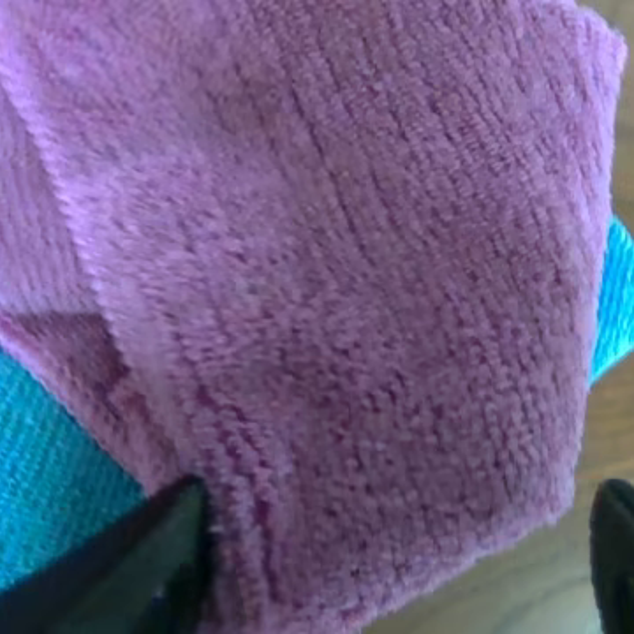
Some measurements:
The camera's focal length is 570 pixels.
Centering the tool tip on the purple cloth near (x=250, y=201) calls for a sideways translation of 1.0 in left.
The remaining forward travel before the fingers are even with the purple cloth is 0.9 in.
